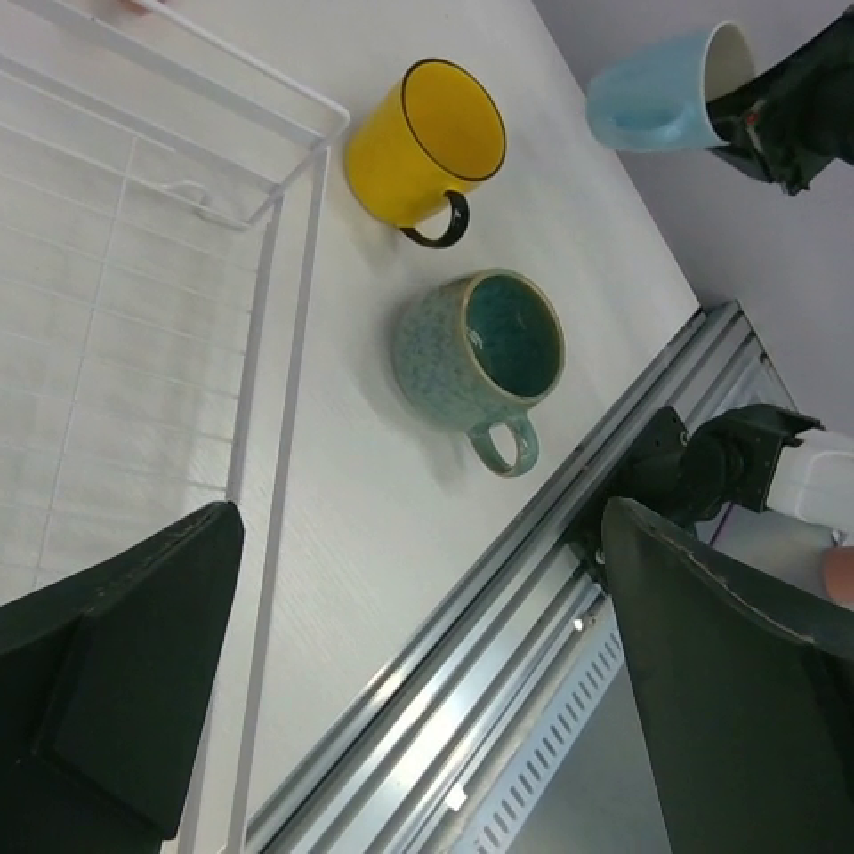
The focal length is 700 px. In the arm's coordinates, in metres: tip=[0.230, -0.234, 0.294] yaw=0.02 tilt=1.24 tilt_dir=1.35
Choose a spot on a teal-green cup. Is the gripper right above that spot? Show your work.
Teal-green cup: at (495, 333)
Spot straight below the gripper: (133, 591)
Error right in the image ≈ 0.231 m
Error up in the image ≈ 0.196 m
Image right, in the arm's axes = (cos(yaw), sin(yaw)) = (cos(0.02), sin(0.02)) = (1.000, 0.020)
Image up, in the arm's axes = (-sin(yaw), cos(yaw)) = (-0.020, 1.000)
Move = error right × image right + error up × image up = 0.231 × (1.000, 0.020) + 0.196 × (-0.020, 1.000) = (0.227, 0.201) m
New position = tip + move = (0.230, -0.234) + (0.227, 0.201) = (0.457, -0.033) m
Length of the move = √(0.227² + 0.201²) = 0.303 m
Lined up (within 0.02 m)? 0.303 ≥ 0.02, so no
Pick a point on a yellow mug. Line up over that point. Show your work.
Yellow mug: at (402, 168)
Spot straight below the gripper: (133, 591)
Error right in the image ≈ 0.125 m
Error up in the image ≈ 0.277 m
Image right, in the arm's axes = (cos(yaw), sin(yaw)) = (cos(0.02), sin(0.02)) = (1.000, 0.020)
Image up, in the arm's axes = (-sin(yaw), cos(yaw)) = (-0.020, 1.000)
Move = error right × image right + error up × image up = 0.125 × (1.000, 0.020) + 0.277 × (-0.020, 1.000) = (0.119, 0.280) m
New position = tip + move = (0.230, -0.234) + (0.119, 0.280) = (0.349, 0.046) m
Length of the move = √(0.119² + 0.280²) = 0.304 m
Lined up before the move (within 0.02 m)? 0.304 ≥ 0.02, so no
